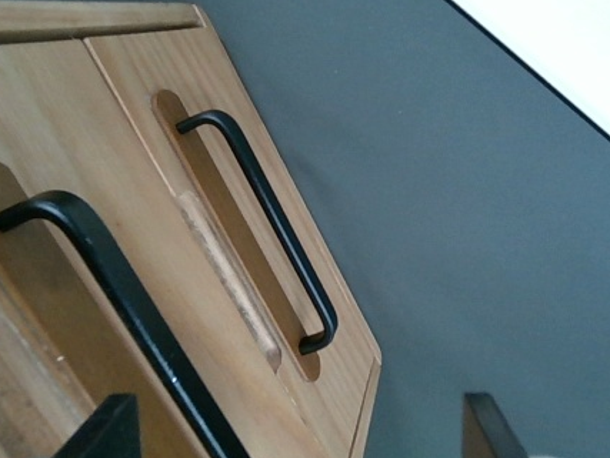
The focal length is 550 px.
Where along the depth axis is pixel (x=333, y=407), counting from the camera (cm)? ~38.8 centimetres.
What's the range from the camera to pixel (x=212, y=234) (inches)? ~12.9 inches.
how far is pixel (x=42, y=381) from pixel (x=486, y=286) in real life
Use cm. ~36.1 centimetres.
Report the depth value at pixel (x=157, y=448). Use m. ~0.226 metres.
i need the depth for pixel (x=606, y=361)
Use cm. ~46.0 centimetres.
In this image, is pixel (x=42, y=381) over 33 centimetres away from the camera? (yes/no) No.
